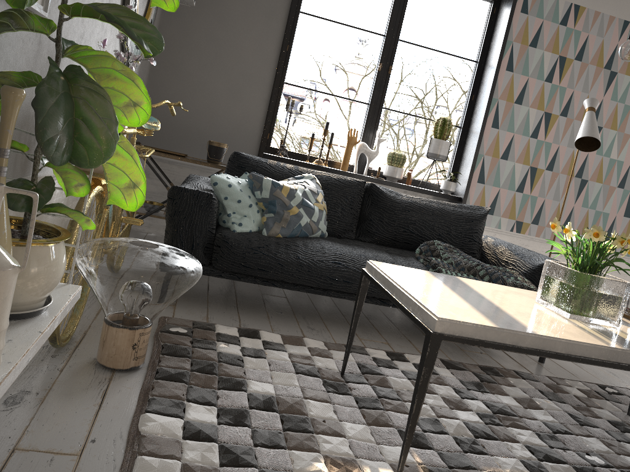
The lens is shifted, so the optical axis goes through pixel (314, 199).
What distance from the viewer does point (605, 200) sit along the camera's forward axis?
495 centimetres

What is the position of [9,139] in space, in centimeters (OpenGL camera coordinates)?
(-54, 11, -96)

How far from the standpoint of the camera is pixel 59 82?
1.10 meters

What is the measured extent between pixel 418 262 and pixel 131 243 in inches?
64.5

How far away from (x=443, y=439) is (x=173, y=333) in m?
1.14

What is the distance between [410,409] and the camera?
157 cm

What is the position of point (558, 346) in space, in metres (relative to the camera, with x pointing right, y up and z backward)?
(0.72, -0.44, -1.62)

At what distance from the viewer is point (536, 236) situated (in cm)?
487

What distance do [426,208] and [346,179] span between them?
55 centimetres

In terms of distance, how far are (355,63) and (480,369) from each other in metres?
34.3

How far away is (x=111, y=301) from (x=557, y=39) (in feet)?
14.2

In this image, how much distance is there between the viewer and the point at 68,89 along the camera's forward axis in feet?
3.75

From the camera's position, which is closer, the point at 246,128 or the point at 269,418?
the point at 269,418

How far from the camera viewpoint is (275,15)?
4.22 m

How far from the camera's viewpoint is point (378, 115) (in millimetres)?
4664

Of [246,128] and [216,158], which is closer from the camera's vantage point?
[216,158]

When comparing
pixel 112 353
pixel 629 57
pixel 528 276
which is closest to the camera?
pixel 112 353

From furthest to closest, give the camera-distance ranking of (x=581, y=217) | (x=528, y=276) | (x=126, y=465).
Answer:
(x=581, y=217) → (x=528, y=276) → (x=126, y=465)

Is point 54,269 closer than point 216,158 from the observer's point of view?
Yes

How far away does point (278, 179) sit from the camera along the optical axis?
3.25 metres

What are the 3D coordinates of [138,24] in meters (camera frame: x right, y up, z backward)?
(-0.39, 0.38, -1.20)

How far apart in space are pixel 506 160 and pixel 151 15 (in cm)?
309

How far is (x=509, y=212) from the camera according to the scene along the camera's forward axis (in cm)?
479
